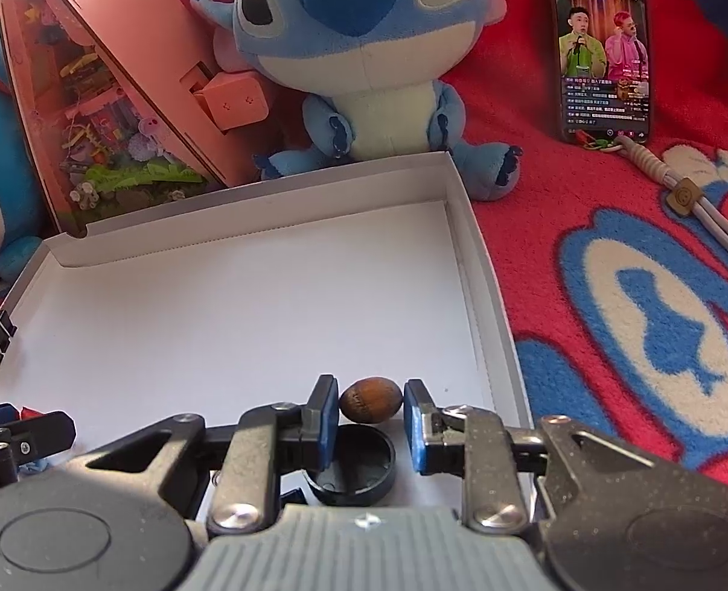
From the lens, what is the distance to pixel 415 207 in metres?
0.261

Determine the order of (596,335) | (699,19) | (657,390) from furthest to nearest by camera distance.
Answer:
(699,19) > (596,335) > (657,390)

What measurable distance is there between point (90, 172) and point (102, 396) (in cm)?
17.5

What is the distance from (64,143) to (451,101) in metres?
0.278

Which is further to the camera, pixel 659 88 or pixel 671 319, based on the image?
pixel 659 88

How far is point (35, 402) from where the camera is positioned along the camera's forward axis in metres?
0.214

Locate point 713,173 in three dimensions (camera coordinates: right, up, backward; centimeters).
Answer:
(24.1, 8.2, -23.3)

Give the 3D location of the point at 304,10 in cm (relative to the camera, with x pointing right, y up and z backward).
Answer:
(-3.0, 14.0, -18.9)

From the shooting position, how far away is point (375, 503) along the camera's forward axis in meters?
0.149

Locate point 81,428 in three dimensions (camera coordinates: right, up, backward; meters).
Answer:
(-0.150, -0.072, -0.198)

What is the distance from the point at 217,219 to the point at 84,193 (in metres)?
0.127

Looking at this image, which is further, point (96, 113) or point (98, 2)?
point (96, 113)

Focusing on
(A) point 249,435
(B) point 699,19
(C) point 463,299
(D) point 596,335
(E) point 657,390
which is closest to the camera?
(A) point 249,435

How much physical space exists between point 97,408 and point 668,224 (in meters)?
0.339

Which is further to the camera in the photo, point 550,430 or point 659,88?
point 659,88

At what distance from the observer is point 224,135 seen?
0.279 meters

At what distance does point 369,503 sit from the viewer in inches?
5.79

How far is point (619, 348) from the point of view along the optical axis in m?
0.175

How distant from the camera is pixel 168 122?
24.0cm

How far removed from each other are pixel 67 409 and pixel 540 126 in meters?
0.371

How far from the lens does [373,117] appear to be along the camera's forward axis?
0.794ft

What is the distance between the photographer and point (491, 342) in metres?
0.175

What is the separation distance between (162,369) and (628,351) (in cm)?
22.6
